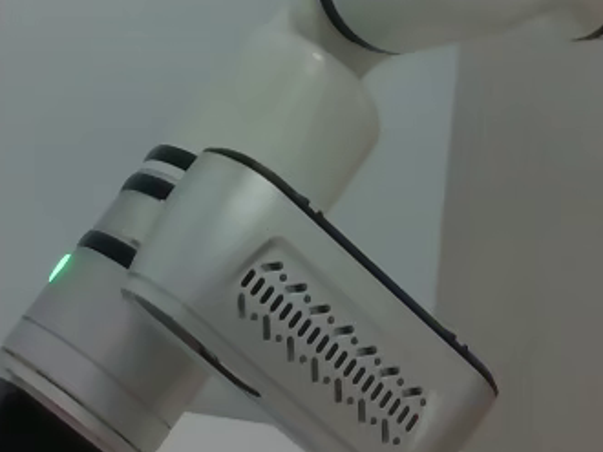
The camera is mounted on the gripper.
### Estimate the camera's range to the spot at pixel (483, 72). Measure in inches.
Approximately 69.5 in

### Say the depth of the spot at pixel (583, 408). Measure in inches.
Approximately 72.3 in

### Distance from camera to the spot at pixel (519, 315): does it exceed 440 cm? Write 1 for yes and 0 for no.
0

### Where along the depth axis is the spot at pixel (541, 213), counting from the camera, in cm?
Approximately 180.5 cm

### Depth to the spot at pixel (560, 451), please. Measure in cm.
Approximately 184.4 cm

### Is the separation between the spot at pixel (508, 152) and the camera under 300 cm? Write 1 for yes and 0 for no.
1

